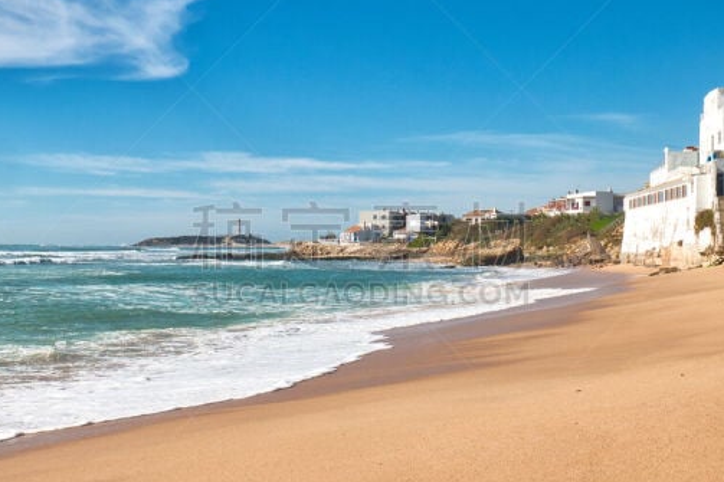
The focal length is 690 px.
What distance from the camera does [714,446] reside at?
3.70 meters

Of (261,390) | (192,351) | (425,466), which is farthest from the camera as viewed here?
(192,351)

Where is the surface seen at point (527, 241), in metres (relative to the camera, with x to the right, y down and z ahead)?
(18.93, 0.06, 79.58)

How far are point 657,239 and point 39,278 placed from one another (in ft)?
124

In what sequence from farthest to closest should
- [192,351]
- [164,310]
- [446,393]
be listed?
[164,310] > [192,351] > [446,393]

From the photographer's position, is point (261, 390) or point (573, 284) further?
point (573, 284)

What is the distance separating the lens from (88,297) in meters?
24.6

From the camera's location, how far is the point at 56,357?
11395 millimetres

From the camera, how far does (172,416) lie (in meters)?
7.10

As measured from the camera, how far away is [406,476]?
3834 mm

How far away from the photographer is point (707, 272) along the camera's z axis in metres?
26.0

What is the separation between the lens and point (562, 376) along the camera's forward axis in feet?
23.7

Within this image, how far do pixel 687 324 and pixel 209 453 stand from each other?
8448mm

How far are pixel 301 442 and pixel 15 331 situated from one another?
38.8ft

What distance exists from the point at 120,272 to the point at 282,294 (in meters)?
23.0

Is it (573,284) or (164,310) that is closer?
(164,310)

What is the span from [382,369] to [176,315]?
406 inches

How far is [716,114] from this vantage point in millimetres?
47197

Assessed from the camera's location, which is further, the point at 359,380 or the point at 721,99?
the point at 721,99

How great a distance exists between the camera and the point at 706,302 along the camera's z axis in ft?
45.0

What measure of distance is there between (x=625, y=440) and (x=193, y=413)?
4.63 meters

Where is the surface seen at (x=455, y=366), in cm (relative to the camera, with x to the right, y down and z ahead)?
(126, 169, 930)

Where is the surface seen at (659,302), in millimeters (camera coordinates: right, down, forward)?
(6885, 1442, 16056)
